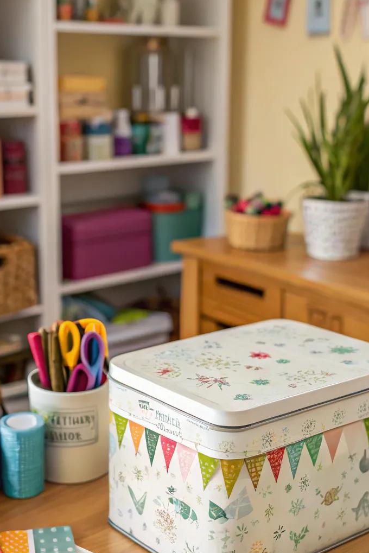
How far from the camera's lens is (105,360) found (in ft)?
4.28

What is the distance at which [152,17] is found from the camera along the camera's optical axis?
124 inches

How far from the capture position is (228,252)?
2681mm

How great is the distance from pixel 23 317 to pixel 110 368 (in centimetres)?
203

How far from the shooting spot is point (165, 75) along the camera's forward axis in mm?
3326

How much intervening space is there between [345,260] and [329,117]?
743 mm

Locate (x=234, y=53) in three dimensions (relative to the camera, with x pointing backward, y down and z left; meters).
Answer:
(-3.44, -0.91, -0.20)

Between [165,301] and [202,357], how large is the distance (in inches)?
92.0

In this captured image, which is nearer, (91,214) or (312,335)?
(312,335)

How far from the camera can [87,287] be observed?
310 cm

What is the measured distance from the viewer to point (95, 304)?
10.8ft

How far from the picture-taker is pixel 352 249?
259 centimetres

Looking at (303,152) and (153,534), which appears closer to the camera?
(153,534)

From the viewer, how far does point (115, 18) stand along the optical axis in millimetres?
3129

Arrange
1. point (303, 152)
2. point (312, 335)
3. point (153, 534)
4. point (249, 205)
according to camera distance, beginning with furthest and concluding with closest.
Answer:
point (303, 152) > point (249, 205) > point (312, 335) > point (153, 534)

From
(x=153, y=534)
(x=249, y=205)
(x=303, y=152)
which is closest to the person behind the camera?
(x=153, y=534)

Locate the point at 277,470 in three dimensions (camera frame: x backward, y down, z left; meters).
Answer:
(-1.02, 0.24, -0.11)

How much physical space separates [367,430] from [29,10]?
7.07 feet

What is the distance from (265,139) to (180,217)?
1.53 feet

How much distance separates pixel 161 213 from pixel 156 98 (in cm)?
45

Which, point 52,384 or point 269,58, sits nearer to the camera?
point 52,384

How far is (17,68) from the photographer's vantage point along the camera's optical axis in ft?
9.12

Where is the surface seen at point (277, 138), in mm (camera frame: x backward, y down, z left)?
(-3308, -544, -366)
